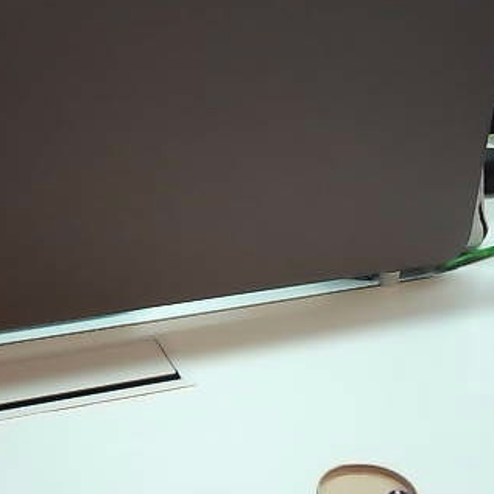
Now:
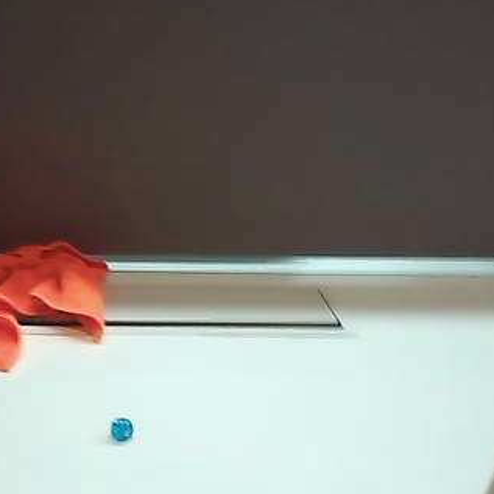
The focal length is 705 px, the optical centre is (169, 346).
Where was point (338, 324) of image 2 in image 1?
[176, 374]
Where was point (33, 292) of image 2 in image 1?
out of view
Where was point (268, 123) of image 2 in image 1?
[81, 196]
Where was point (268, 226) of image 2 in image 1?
[99, 287]
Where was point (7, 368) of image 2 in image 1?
out of view
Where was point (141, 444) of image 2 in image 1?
out of view
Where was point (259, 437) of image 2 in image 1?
out of view
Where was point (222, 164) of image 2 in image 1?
[44, 238]
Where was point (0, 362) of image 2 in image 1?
out of view
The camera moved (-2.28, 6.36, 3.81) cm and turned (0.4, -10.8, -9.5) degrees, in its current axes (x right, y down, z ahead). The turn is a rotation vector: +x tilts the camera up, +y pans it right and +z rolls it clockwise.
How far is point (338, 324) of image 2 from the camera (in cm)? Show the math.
In image 1: (176, 374)
Lens distortion: small
With the camera's turn undone = (176, 374) rotated by (-0.4, 10.8, 9.5) degrees = (305, 391)
Disparity in y = 391 - 324 = 67 px
Pixels from centre = 391 - 346 = 45 px
Depth = (focal length * move down - pixels from centre * move ahead) / disparity = (705 * 6.36 - 45 * 3.81) / 67 = (4483.8 - 171.45) / 67 = 4312.35 / 67 = 64.4 cm
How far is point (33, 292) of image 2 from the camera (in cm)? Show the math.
In image 1: out of view, so can't triangulate
Depth by eye ≈ 61.9 cm
